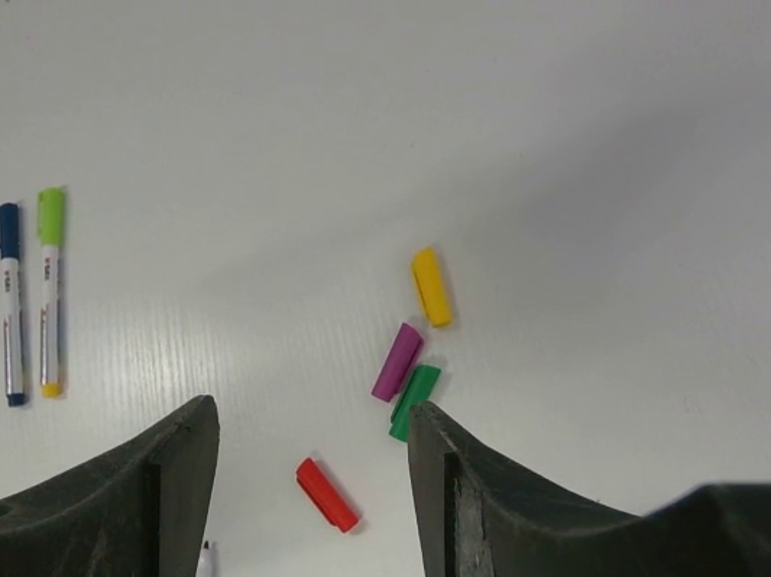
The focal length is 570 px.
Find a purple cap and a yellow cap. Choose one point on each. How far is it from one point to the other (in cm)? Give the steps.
Purple cap: at (402, 355), depth ≈ 29.6 cm
Yellow cap: at (426, 268), depth ≈ 30.1 cm
Gap across the image ≈ 4.8 cm
Depth gap = 30.1 - 29.6 = 0.5 cm
Distance = √(gap across the image² + depth gap²) = √(4.8² + 0.5²) = 4.8 cm
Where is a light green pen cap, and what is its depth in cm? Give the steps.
Pixel: (52, 195)
Edges: (51, 188), (51, 245)
Apparent size = 245 - 188 = 57 px
Real size ≈ 3.9 cm
Depth = focal length · real size / apparent size = 570 · 3.9 / 57 = 39.0 cm
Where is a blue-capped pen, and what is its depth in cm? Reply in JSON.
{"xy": [7, 213], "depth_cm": 38.4}
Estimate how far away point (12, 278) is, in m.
0.374
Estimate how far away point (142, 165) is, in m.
0.370
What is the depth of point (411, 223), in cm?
31.6
